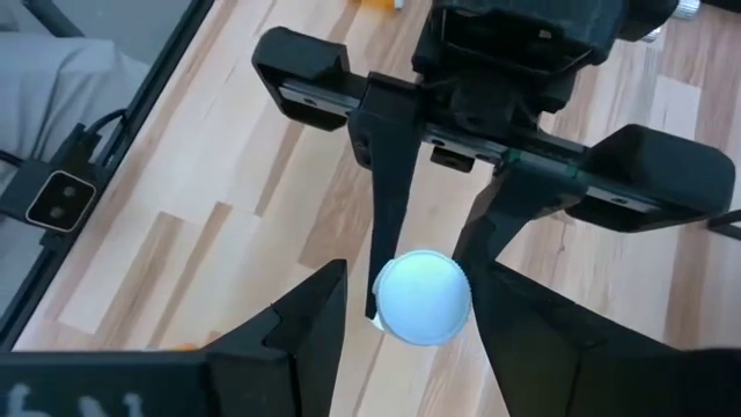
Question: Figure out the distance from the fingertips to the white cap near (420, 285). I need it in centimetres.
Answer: 0.5 centimetres

